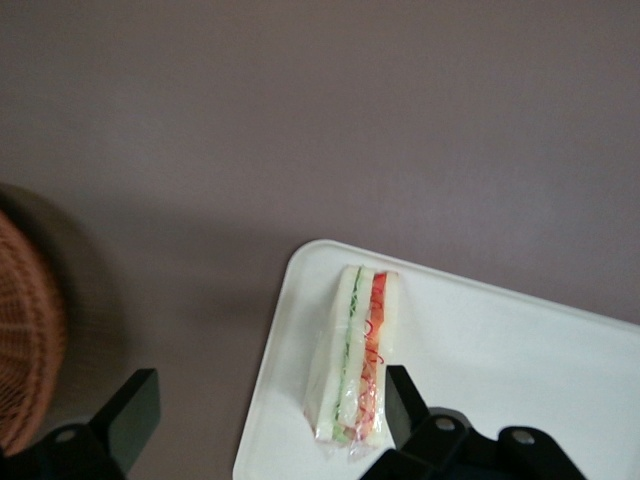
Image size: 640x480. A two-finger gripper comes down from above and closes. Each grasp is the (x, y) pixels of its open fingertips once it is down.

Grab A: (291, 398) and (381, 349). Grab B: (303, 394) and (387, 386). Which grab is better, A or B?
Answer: B

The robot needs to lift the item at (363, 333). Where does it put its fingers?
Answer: [[296, 373], [402, 385]]

